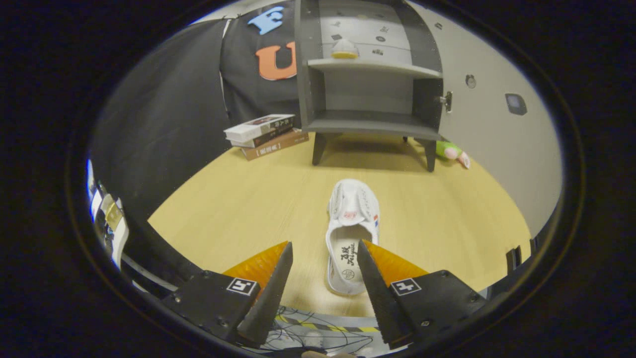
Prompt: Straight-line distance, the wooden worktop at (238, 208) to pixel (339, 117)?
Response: approximately 41.6 cm

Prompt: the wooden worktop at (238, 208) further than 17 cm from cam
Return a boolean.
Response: true

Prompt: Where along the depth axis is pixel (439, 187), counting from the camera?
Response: approximately 35.4 cm

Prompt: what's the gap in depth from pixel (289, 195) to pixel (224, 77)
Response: approximately 30.1 cm

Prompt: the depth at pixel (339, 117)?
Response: approximately 46.9 cm

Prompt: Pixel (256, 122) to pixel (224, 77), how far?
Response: approximately 63.8 cm

